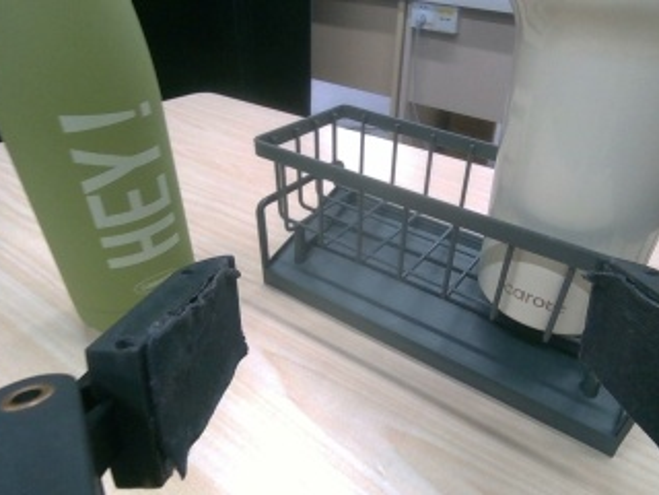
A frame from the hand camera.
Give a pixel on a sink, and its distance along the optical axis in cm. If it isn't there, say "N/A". N/A
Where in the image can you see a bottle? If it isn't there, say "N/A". (91,155)
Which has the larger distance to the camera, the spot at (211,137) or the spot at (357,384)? The spot at (211,137)
